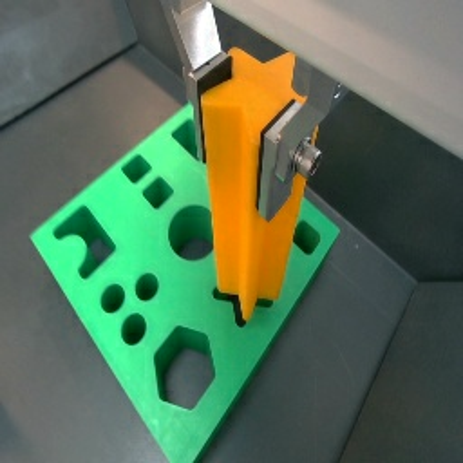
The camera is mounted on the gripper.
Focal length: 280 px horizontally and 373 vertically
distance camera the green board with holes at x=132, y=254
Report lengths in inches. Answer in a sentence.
The distance between the lens and the green board with holes at x=132, y=254 is 11.1 inches.
